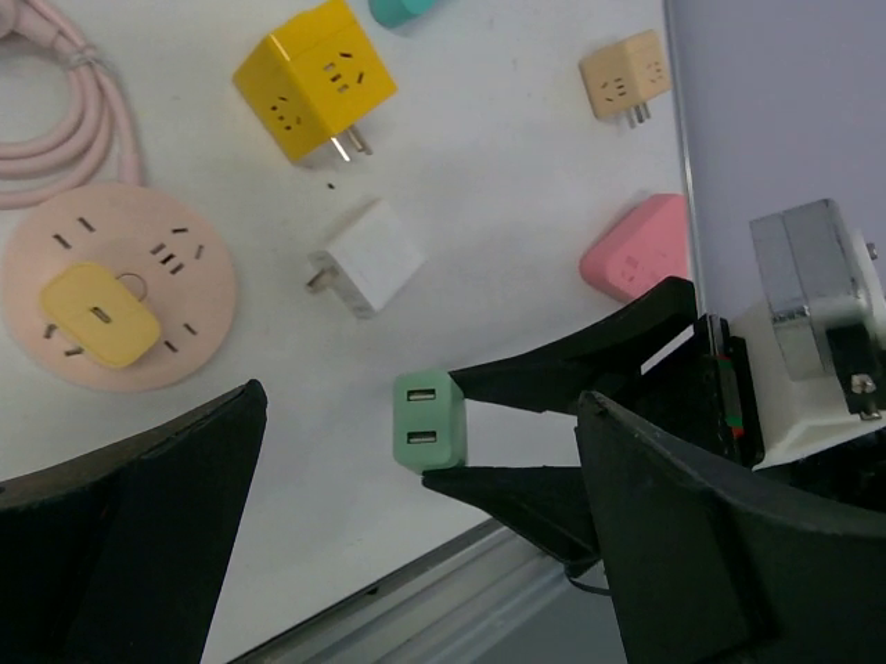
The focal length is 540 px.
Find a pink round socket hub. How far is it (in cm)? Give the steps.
Location: (161, 248)
Edges: (119, 184), (119, 390)
Size in the image = 390 − 184 = 206 px
True size ≈ 9.8 cm
Depth = focal length × true size ÷ size in the image = 540 × 9.8 ÷ 206 = 25.7 cm
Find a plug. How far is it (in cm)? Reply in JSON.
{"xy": [314, 75], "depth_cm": 28.4}
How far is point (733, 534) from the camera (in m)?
0.069
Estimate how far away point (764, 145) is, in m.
0.631
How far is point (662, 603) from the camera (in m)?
0.091
